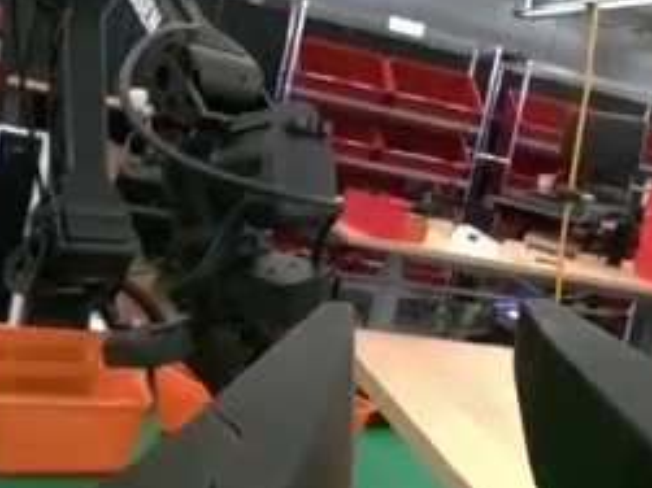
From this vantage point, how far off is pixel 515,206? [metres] approximately 3.622m
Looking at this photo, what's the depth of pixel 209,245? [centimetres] approximately 56.0cm
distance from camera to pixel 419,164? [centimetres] approximately 380.0cm
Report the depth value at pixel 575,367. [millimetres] approximately 84mm
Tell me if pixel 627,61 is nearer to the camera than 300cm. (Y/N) N
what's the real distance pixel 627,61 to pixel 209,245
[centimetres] approximately 487.1cm
